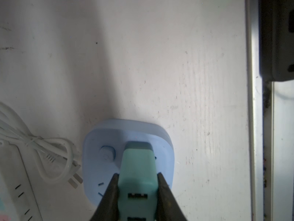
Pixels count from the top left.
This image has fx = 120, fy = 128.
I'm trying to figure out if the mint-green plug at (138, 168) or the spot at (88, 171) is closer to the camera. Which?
the mint-green plug at (138, 168)
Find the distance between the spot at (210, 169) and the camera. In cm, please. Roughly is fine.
Its depth is about 16cm.
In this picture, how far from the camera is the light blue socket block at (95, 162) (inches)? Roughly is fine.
That's 5in.
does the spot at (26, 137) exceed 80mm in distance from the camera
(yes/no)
Yes.
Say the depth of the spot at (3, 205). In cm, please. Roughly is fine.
It's about 15cm away.
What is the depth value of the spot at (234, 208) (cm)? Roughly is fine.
It's 17cm away.
